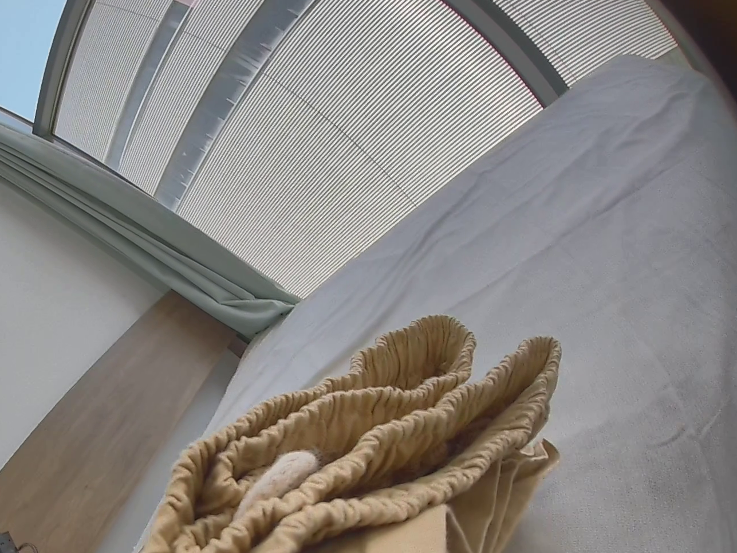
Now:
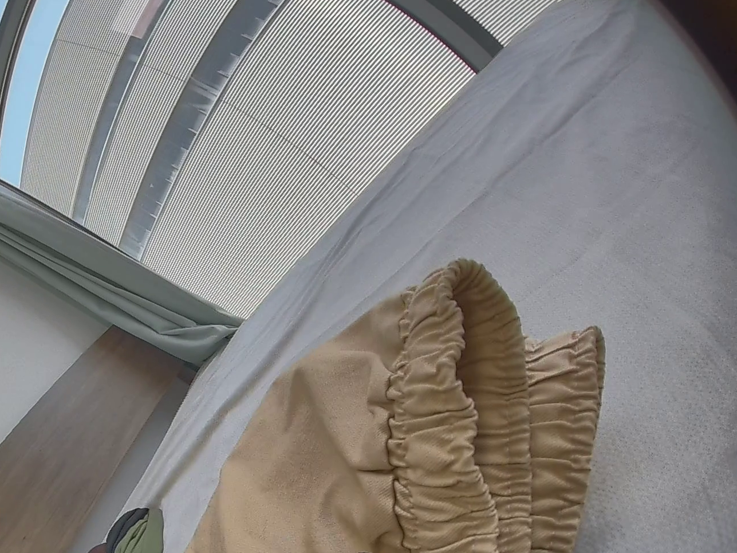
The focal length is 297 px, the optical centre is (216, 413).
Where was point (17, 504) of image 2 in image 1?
[80, 453]
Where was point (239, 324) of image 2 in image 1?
[296, 301]
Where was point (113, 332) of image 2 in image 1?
[171, 296]
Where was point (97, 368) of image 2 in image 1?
[155, 330]
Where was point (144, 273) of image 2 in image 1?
[210, 244]
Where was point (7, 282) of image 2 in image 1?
[65, 240]
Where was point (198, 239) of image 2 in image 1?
[266, 218]
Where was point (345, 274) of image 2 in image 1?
[431, 277]
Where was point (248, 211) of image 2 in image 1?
[319, 198]
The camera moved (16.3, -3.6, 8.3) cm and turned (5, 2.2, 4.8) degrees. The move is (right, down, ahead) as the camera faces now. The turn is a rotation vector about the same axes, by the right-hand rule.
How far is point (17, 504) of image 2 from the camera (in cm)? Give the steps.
Same point in image 1: (80, 453)
Lens distortion: too large to triangulate
Depth ≈ 82.3 cm
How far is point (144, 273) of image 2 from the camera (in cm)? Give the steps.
Same point in image 1: (210, 244)
Lens distortion: too large to triangulate
Depth ≈ 110.9 cm
